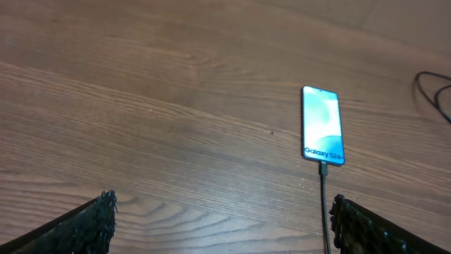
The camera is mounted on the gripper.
The sideways correction needed to align the end effector with the phone @ (323, 147) is 16.6 cm right.
